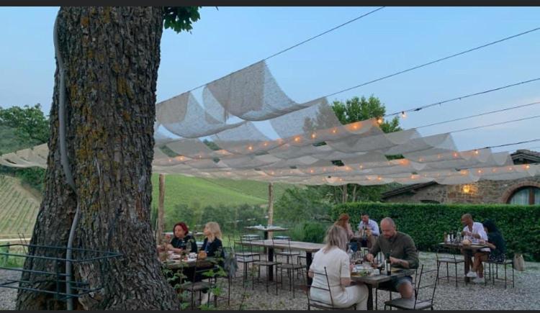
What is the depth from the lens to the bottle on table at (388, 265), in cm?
455.9
